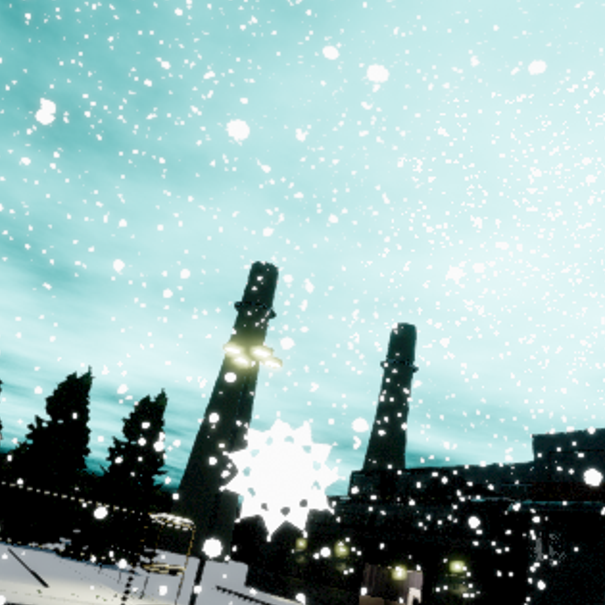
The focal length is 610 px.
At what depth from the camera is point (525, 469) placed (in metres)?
69.6

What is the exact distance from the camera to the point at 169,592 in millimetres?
33489

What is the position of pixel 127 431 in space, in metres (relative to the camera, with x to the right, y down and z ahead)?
(-13.16, 9.94, 46.99)

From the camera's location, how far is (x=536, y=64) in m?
5.88

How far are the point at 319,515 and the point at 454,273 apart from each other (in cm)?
4424

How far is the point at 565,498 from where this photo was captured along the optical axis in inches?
1146

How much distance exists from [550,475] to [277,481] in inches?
1298

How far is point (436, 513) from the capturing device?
36.1 m

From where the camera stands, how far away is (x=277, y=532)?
52093mm

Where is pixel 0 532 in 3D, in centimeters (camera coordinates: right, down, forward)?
(-2210, 1714, 4577)

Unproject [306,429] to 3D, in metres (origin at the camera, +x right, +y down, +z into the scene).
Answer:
(0.01, 0.22, 1.06)

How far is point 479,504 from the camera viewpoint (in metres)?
33.3

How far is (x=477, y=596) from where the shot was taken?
31.3 metres

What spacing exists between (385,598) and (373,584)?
47.6 inches

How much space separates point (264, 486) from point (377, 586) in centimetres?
4362

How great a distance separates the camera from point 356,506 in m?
43.7
